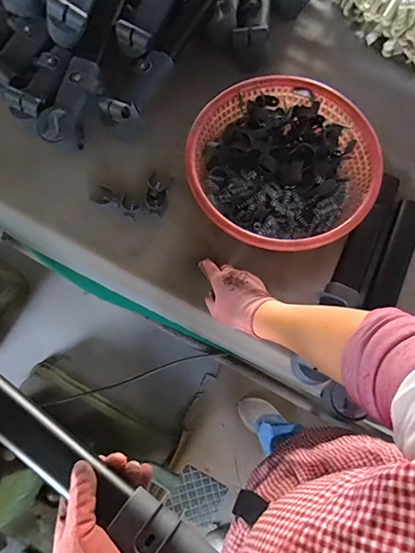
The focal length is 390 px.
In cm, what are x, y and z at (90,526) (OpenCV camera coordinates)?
(-10.3, 22.1, 32.7)

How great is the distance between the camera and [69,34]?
726mm

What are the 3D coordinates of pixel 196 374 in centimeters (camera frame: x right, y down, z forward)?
(-3.8, 35.5, 138.6)

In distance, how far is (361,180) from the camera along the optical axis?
0.661 metres

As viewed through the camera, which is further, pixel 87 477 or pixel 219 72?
pixel 219 72

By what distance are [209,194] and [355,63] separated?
421 mm

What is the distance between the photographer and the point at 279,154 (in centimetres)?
71.1

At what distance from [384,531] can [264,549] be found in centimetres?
9.7

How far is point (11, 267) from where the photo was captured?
1.474m

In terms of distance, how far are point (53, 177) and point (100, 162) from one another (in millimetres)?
90

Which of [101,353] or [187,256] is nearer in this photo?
[187,256]

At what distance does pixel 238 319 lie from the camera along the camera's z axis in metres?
0.561

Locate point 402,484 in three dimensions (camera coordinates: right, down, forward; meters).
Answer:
(0.101, 0.108, 0.195)

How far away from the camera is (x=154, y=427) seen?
51.06 inches

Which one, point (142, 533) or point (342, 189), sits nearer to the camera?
point (142, 533)

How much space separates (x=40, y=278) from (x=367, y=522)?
1460mm

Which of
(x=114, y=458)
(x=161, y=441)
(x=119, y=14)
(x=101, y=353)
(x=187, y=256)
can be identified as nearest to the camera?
(x=114, y=458)

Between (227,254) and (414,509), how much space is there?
0.524 meters

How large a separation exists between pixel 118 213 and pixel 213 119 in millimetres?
228

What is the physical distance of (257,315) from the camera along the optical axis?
1.708 ft

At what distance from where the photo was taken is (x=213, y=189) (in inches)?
27.51

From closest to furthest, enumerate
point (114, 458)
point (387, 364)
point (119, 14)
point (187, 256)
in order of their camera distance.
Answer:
point (387, 364), point (114, 458), point (187, 256), point (119, 14)

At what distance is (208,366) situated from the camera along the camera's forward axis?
1.355 metres
